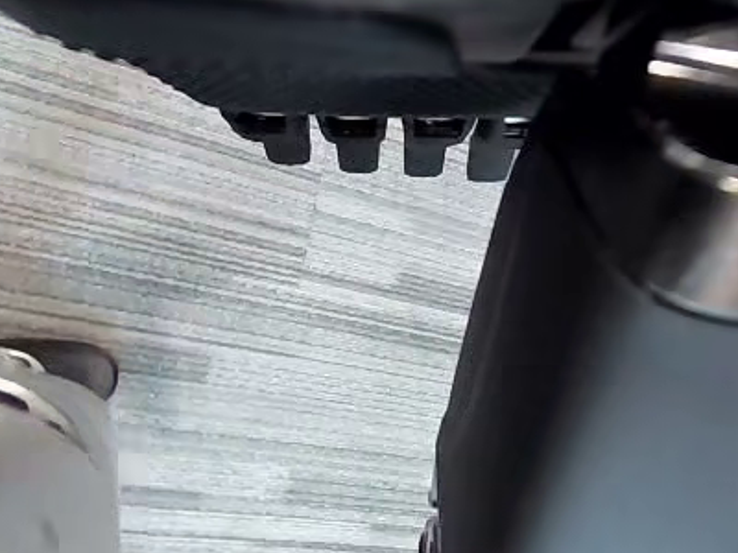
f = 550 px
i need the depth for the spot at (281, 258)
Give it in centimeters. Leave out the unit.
54.5
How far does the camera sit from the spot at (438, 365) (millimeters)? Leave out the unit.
590
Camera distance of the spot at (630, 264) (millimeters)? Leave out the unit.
38
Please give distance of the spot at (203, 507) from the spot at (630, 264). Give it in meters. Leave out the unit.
0.544
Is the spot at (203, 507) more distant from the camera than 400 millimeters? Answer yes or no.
yes
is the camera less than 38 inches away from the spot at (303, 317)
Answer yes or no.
yes
